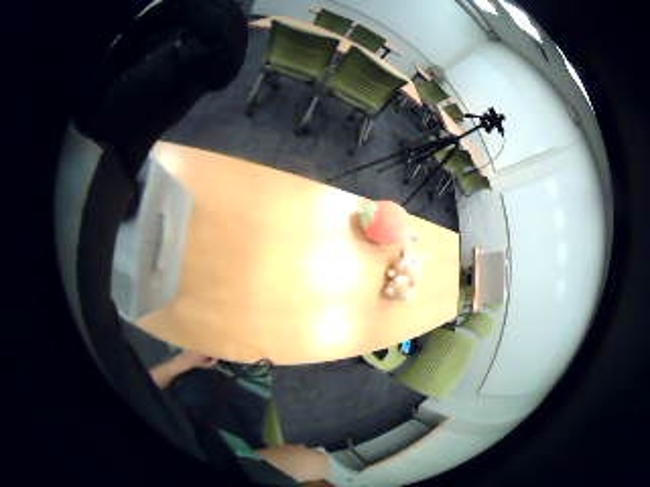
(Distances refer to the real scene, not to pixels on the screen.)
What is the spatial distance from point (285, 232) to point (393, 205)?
0.27 m

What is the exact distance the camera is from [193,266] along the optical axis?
0.23 m

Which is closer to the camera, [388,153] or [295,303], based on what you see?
[295,303]

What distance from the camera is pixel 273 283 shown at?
1.002 ft

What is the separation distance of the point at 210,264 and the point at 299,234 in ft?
0.67

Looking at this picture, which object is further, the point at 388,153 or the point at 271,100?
the point at 388,153

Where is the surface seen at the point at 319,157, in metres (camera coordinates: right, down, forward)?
(-0.084, -0.651, 1.209)

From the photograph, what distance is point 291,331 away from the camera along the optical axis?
0.997ft

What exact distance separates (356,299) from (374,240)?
6.48 inches

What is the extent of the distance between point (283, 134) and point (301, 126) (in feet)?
0.57

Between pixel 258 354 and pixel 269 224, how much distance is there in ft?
0.97

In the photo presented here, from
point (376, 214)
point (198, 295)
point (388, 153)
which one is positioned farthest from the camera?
point (388, 153)

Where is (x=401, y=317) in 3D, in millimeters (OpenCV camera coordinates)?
(241, 284, 449)

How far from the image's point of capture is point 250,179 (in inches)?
12.23

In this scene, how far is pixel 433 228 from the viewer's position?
59.2 centimetres

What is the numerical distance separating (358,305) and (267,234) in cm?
29.4

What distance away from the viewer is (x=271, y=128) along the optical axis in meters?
1.07

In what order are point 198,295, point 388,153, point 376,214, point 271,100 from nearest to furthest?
point 198,295 → point 376,214 → point 271,100 → point 388,153

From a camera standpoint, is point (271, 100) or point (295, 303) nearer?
point (295, 303)

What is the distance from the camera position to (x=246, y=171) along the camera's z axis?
308mm

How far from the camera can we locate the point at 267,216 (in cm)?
31.9

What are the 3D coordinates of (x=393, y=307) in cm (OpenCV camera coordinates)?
(20.1, 23.4, 43.8)

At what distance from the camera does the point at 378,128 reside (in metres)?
1.65
